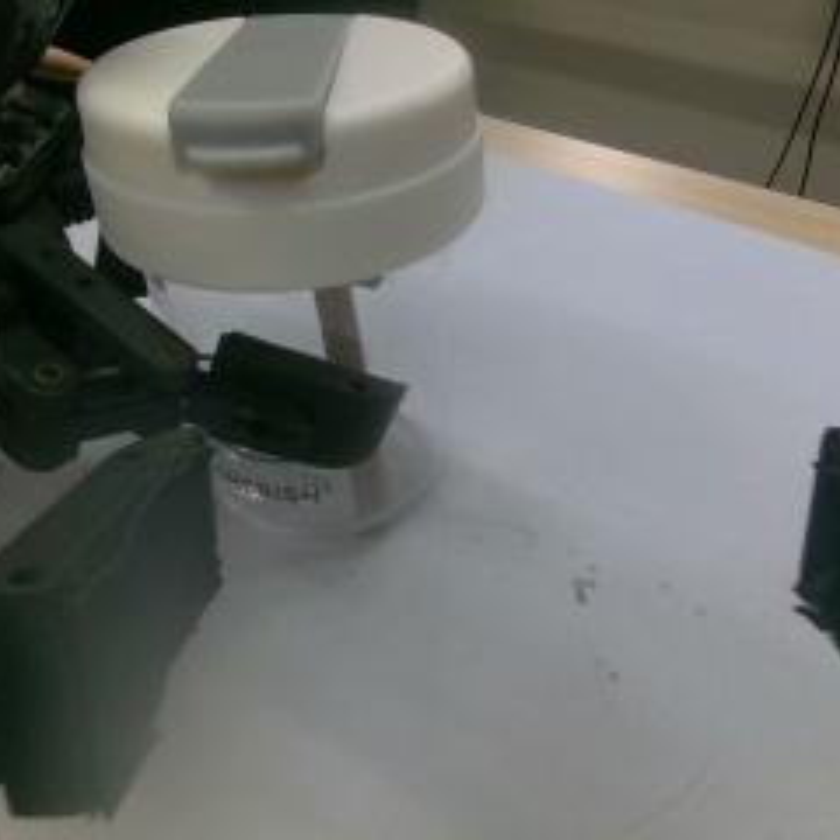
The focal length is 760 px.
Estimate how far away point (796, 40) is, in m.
1.250
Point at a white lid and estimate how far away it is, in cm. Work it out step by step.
Pixel: (246, 211)
Edge pixels: (84, 161), (476, 145)
Size in pixels = √((476 − 84)² + (161 − 145)²) = 392 px
True size ≈ 7.3 cm
Distance from the camera = focal length × true size ÷ size in pixels = 760 × 7.3 ÷ 392 = 14.2 cm
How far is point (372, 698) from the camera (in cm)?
17.0
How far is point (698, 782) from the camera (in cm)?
15.6
